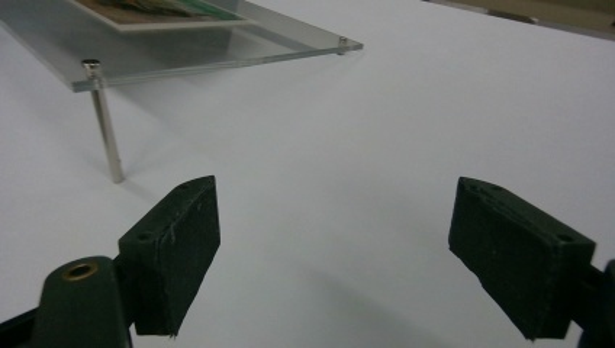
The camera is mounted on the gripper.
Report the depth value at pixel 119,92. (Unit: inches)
Roughly 9.9 in from the viewpoint.
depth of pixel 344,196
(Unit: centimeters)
Estimated at 18.0 cm.
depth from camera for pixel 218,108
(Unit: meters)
0.237 m or so.
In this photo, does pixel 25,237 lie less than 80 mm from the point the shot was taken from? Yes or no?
no
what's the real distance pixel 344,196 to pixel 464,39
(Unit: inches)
roughly 10.1 in
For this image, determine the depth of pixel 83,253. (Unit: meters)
Roughly 0.152 m from the viewpoint.
